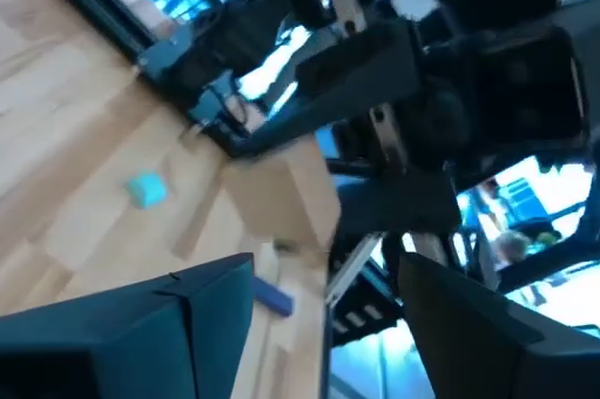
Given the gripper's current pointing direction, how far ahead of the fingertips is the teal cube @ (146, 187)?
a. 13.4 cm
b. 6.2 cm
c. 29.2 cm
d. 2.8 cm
c

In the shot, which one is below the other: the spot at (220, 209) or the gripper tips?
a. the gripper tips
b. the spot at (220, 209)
a

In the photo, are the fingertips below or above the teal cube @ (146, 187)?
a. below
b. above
a

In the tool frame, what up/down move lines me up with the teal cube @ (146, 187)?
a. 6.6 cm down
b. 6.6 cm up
a

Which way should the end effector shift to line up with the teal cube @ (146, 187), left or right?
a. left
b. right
a

